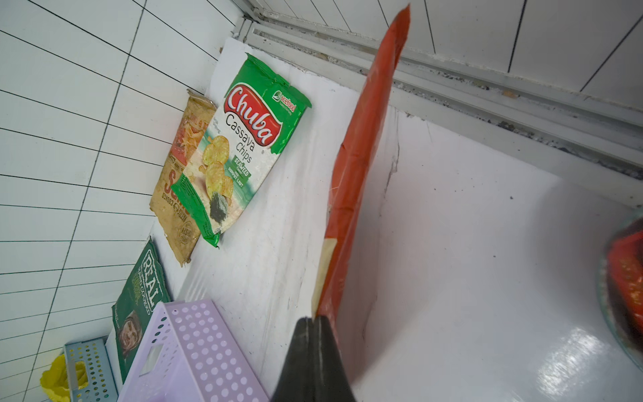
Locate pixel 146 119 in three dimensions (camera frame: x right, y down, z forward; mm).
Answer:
(-349, -159, 472)

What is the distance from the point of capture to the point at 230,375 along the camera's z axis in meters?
0.31

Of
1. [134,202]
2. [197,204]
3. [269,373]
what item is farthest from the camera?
[134,202]

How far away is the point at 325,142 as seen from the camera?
1.013 feet

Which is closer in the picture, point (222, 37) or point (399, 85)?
point (399, 85)

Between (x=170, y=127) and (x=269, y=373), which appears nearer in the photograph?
(x=269, y=373)

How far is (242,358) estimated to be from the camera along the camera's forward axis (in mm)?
338

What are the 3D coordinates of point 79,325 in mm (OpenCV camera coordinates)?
(-653, 323, 626)

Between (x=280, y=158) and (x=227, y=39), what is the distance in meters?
0.30

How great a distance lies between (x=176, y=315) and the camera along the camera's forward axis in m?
0.34

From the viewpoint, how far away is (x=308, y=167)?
32.0 centimetres

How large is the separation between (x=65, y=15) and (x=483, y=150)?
0.58m

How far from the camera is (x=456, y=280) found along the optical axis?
20.8 centimetres

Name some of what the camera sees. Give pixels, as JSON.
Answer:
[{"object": "flat cream-and-orange plastic cassava bag", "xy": [362, 157]}]

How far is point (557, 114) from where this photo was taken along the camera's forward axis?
0.636 feet

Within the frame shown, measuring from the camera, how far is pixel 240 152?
1.259ft

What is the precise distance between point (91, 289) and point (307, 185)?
685 millimetres

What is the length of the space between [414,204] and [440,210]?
0.080 ft
